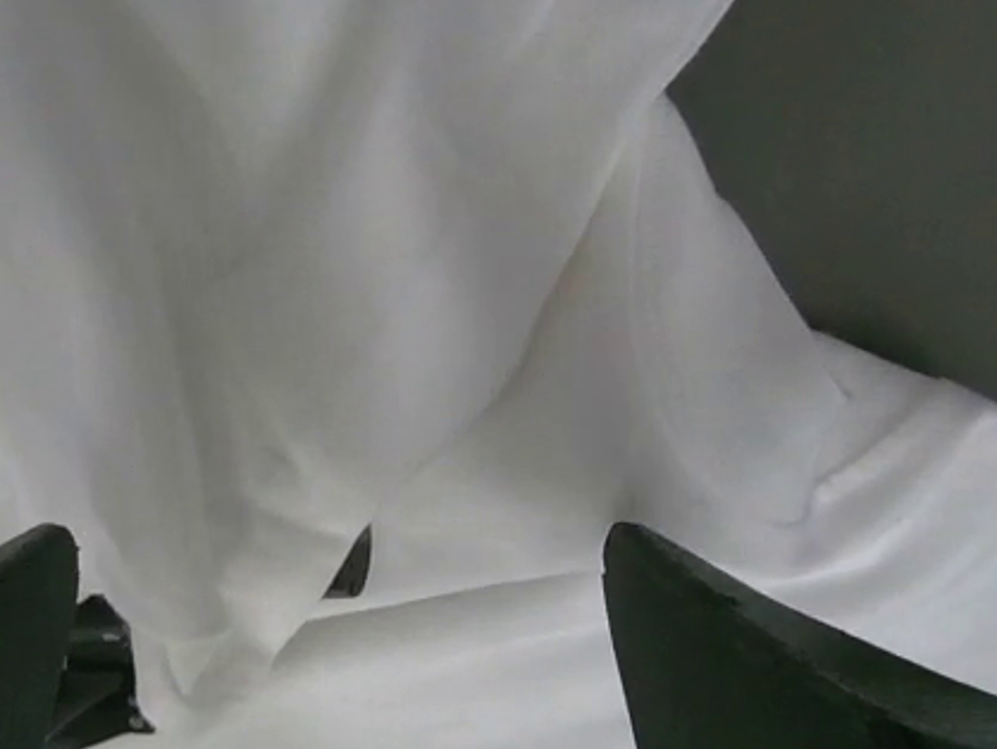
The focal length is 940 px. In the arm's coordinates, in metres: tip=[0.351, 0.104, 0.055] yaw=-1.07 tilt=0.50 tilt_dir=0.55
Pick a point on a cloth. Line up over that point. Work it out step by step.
Cloth: at (211, 203)
Where the gripper would land: (345, 458)
Error right in the image ≈ -0.025 m
Error up in the image ≈ 0.046 m
Image right, in the arm's axes = (cos(yaw), sin(yaw)) = (cos(-1.07), sin(-1.07)) = (0.480, -0.877)
Image up, in the arm's axes = (-sin(yaw), cos(yaw)) = (0.877, 0.480)
Move = error right × image right + error up × image up = -0.025 × (0.480, -0.877) + 0.046 × (0.877, 0.480) = (0.028, 0.044) m
Goal = tip + move = (0.351, 0.104) + (0.028, 0.044) = (0.379, 0.148) m
Distance to move = √(0.028² + 0.044²) = 0.052 m
Already lined up (within 0.02 m)? 0.052 ≥ 0.02, so no
